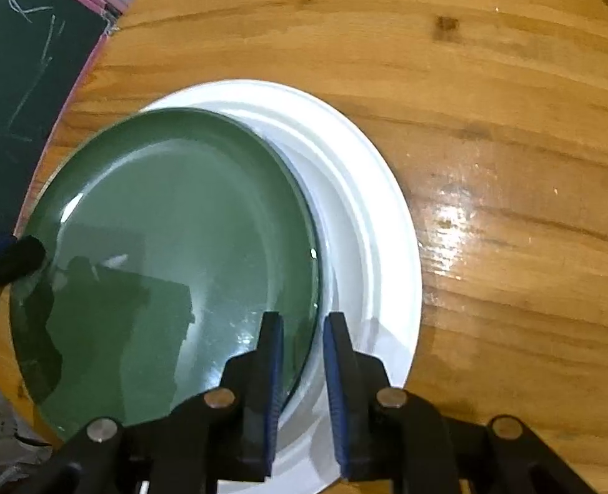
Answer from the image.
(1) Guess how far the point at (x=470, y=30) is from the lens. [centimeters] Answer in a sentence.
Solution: The depth of the point at (x=470, y=30) is 18.1 centimeters.
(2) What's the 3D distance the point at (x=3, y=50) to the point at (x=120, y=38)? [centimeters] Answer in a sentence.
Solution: The distance from the point at (x=3, y=50) to the point at (x=120, y=38) is 31.2 centimeters.
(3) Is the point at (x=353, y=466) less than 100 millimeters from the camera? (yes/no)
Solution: yes
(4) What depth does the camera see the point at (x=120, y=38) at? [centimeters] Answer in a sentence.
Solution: The point at (x=120, y=38) is at a depth of 27.6 centimeters.
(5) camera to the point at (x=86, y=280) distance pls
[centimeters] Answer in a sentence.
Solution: The point at (x=86, y=280) has a depth from the camera of 18.1 centimeters.
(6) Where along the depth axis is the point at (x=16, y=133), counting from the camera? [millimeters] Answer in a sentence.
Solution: The point at (x=16, y=133) sits 427 millimeters from the camera.
